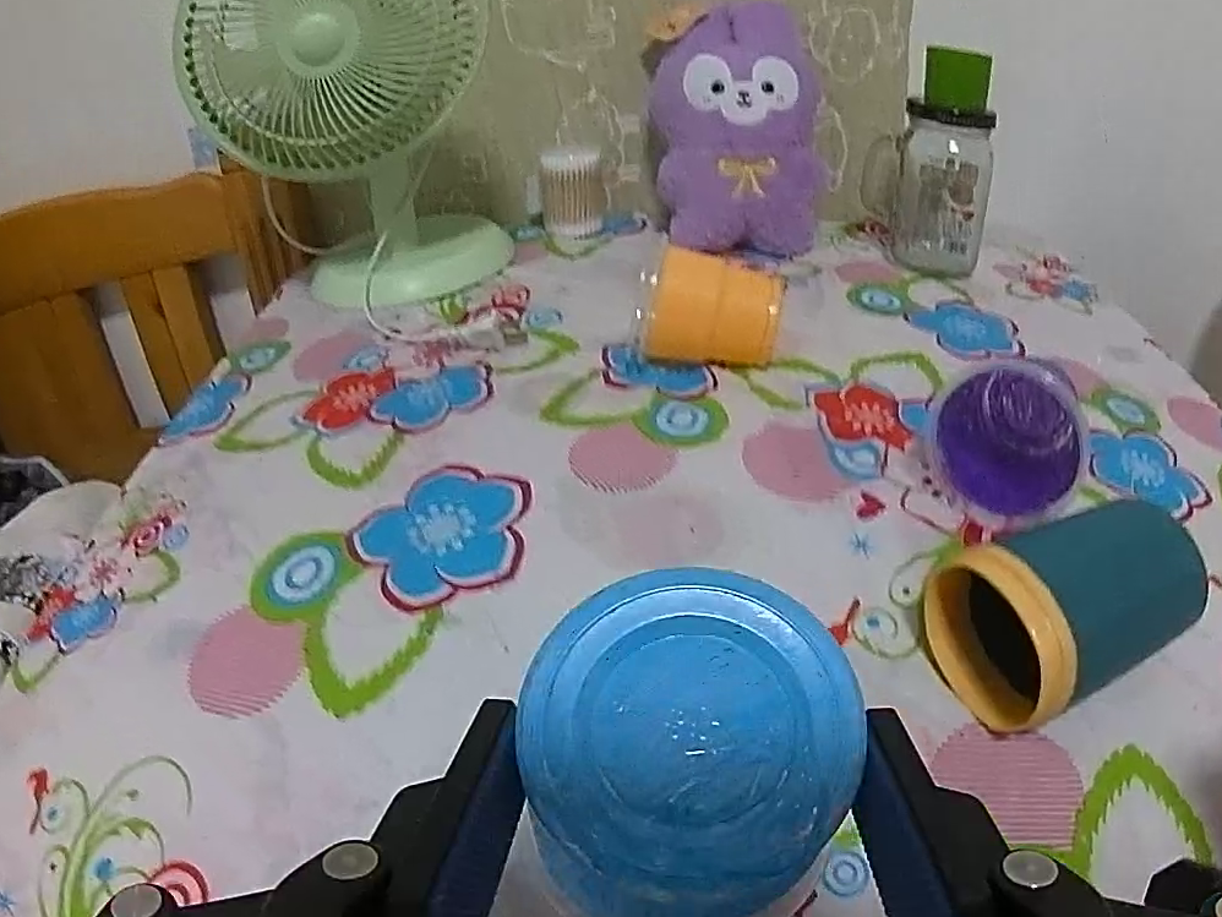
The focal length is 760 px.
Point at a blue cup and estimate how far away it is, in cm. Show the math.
Pixel: (691, 715)
Edges: (527, 793), (864, 727)
Size in the image = √((864 - 527)² + (793 - 727)²) = 343 px
Physical size ≈ 5.1 cm
Depth = focal length × physical size / size in the image = 760 × 5.1 / 343 = 11.3 cm
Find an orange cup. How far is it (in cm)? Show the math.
Pixel: (705, 311)
Edges: (639, 299), (780, 319)
Size in the image = √((780 - 639)² + (319 - 299)²) = 142 px
Physical size ≈ 7.9 cm
Depth = focal length × physical size / size in the image = 760 × 7.9 / 142 = 42.3 cm
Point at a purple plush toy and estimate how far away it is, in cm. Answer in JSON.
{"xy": [732, 96], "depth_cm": 52.3}
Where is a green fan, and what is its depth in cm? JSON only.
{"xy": [331, 25], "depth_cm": 34.7}
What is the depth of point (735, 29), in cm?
52.8
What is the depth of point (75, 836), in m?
0.20
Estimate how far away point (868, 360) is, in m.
0.45
